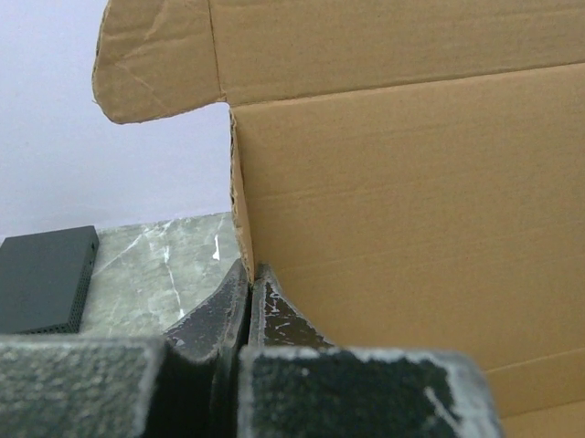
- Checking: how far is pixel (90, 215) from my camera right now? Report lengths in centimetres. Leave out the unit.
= 49.2
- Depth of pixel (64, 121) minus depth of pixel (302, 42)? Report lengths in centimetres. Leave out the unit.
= 28.6
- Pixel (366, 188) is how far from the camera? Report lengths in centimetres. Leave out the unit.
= 17.6
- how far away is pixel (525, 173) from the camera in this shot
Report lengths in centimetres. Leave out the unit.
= 19.3
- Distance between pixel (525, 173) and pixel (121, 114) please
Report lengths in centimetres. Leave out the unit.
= 18.1
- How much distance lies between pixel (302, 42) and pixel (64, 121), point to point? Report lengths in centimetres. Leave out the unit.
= 38.8
